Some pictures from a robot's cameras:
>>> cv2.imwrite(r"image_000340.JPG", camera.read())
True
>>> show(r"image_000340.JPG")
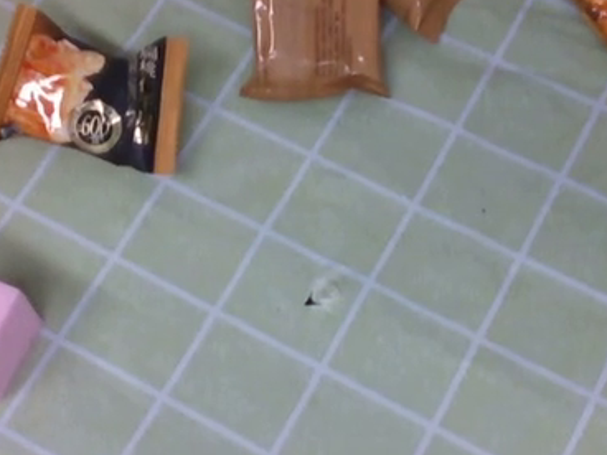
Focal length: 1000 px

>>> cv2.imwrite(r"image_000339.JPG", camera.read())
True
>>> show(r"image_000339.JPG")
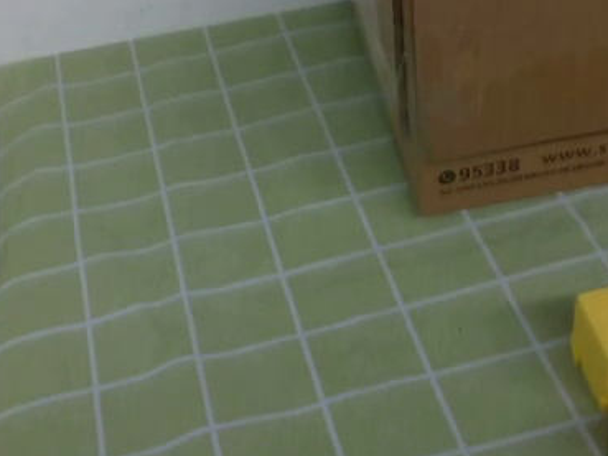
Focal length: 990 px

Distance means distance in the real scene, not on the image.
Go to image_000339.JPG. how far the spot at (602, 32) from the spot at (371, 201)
~15.5 centimetres.

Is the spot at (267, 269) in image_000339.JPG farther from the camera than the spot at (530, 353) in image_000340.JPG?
Yes.

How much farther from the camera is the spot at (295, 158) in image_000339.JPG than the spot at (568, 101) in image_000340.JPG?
14.2 centimetres.

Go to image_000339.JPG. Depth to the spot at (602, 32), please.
~45.0 centimetres.

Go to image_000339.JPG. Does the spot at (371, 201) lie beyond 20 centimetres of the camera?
Yes.

